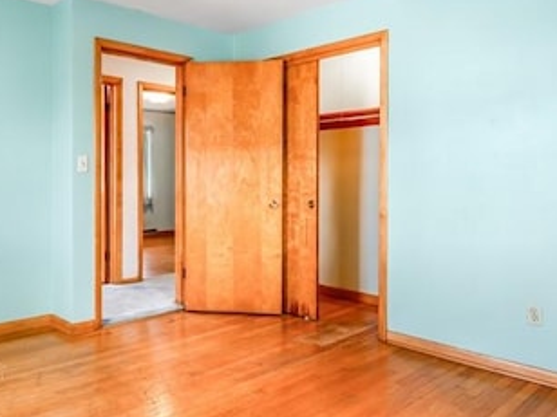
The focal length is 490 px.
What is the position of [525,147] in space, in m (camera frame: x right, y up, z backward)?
(1.37, 0.37, -3.08)

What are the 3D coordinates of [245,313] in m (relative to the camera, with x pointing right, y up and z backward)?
(-0.32, -0.88, -4.20)

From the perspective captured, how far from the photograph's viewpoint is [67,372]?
108 inches

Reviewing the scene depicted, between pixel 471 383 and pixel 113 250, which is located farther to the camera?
pixel 113 250

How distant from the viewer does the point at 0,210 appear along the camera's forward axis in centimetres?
323

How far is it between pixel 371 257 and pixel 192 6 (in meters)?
2.69

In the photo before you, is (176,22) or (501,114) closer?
(501,114)

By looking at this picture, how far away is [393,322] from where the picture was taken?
12.0 feet

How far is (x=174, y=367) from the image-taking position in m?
2.93

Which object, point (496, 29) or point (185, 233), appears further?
point (185, 233)

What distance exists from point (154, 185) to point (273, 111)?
212 inches

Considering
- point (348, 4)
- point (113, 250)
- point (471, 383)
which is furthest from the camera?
point (113, 250)

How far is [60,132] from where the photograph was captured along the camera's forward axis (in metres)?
3.42

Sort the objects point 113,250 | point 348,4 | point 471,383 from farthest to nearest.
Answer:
point 113,250, point 348,4, point 471,383

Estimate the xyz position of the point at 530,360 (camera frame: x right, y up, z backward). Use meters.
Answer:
(1.37, -0.84, -3.14)

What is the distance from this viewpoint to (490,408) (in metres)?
2.72

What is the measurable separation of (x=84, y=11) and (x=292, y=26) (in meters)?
1.71

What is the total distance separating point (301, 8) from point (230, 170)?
1.44m

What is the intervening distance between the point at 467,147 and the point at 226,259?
6.62ft

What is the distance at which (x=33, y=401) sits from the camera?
2.36 meters

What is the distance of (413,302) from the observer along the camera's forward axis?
356cm

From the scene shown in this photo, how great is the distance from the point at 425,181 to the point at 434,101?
53 cm

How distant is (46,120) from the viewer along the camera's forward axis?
345cm
